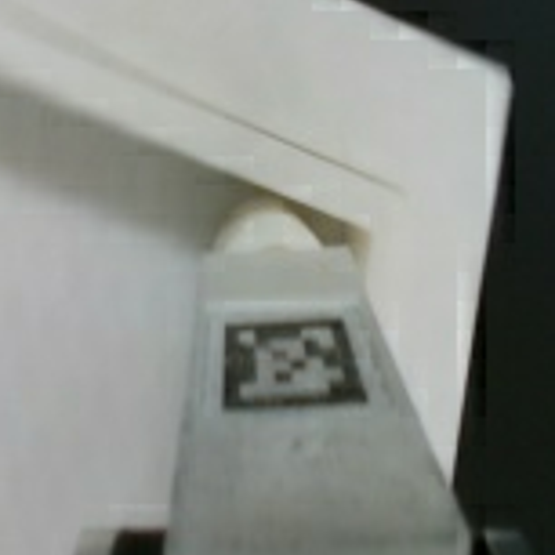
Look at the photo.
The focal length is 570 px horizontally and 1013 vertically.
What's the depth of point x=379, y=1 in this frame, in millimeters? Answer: 153
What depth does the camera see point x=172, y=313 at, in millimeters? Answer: 153
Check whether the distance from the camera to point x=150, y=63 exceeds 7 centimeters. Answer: yes
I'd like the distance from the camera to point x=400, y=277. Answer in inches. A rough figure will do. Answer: 5
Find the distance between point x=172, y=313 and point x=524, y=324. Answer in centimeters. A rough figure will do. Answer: 10
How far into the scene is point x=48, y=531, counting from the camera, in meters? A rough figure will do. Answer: 0.15
